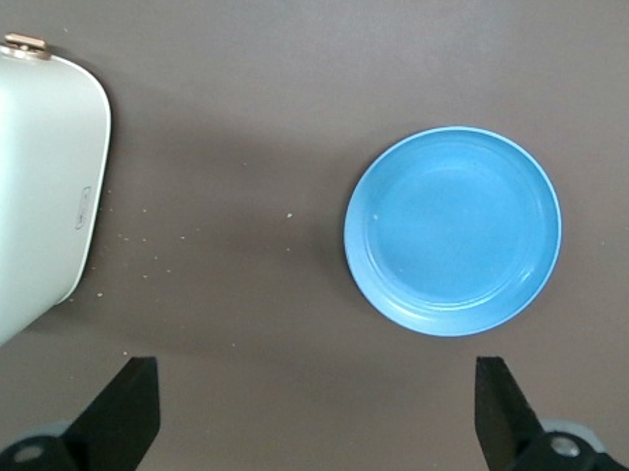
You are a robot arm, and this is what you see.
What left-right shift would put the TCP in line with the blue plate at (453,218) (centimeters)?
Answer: Right: 10.5 centimeters.
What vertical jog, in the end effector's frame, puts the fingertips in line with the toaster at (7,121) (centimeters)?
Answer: Up: 7.5 centimeters.
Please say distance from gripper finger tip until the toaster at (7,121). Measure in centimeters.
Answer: 28.3 centimeters.
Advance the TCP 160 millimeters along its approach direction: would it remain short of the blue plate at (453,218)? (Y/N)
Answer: Y.
